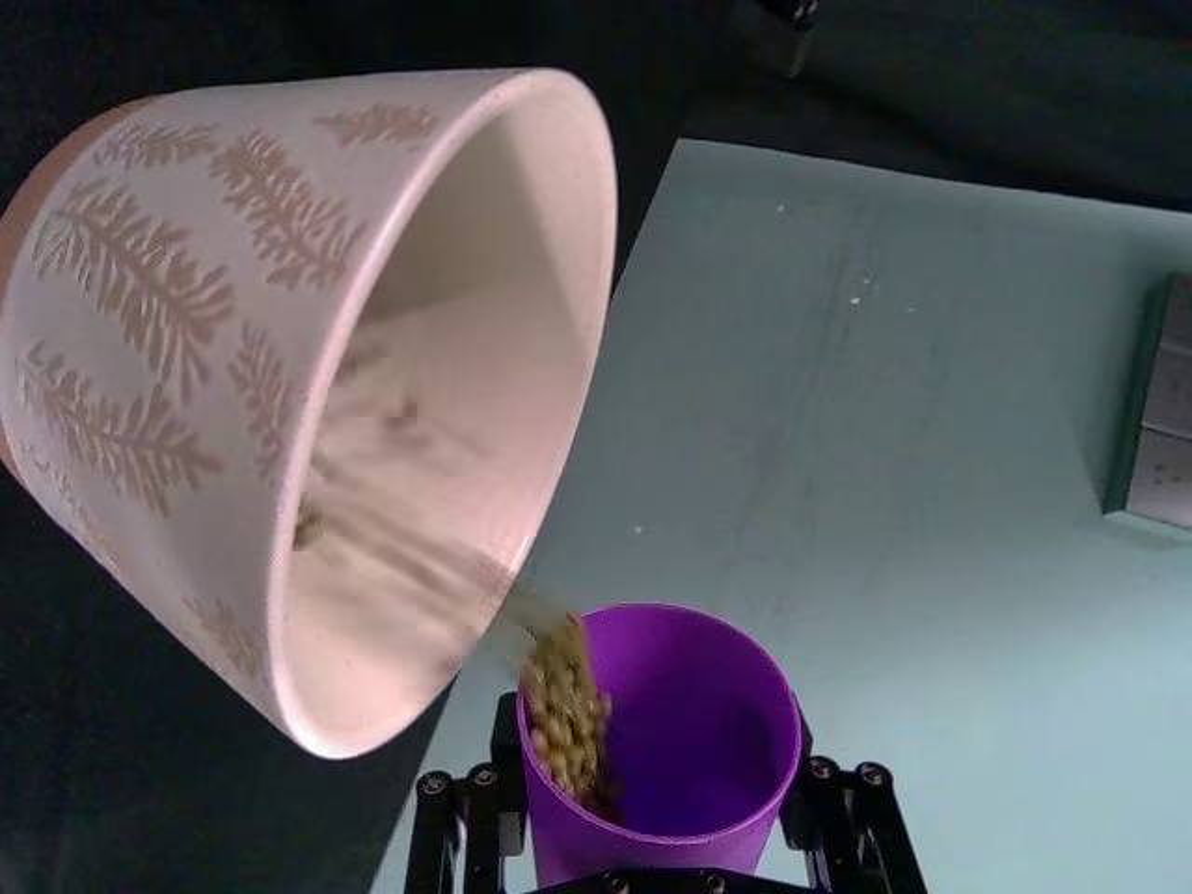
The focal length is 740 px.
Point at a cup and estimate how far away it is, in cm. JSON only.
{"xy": [284, 293], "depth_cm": 8.9}
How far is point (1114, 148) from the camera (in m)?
0.722
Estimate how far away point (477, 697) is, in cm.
75.0
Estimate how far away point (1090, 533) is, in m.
0.719
